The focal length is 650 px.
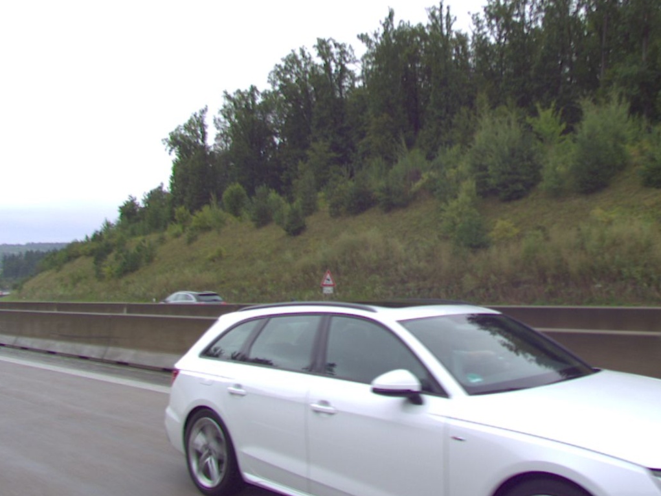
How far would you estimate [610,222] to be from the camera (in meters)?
34.3

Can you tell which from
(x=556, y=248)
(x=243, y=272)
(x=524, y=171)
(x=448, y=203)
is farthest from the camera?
(x=243, y=272)

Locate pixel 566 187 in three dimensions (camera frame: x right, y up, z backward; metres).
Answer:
(15.70, 3.93, -41.72)

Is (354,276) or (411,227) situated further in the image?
(411,227)

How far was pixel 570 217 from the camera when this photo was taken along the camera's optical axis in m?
37.7

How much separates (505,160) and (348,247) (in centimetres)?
1284

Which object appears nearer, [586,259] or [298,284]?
[586,259]

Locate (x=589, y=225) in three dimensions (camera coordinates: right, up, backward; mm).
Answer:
(14688, 1284, -35353)

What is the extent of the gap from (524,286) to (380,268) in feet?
41.2

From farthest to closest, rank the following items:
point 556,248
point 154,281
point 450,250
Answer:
1. point 154,281
2. point 450,250
3. point 556,248

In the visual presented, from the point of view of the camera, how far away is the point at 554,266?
31.9 metres

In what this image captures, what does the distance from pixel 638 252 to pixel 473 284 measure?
899 cm

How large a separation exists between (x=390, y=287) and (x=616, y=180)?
51.4 ft

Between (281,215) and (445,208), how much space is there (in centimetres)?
2723

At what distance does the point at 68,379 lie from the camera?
12285mm

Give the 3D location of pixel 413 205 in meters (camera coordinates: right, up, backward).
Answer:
(6.93, 3.37, -53.20)

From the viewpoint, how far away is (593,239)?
31.8 meters

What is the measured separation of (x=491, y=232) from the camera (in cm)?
4097

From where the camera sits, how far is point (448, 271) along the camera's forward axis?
3718 centimetres

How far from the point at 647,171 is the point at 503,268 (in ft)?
34.9

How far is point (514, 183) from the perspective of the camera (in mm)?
43618

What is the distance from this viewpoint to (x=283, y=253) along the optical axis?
5835 centimetres

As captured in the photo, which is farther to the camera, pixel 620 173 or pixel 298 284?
pixel 298 284
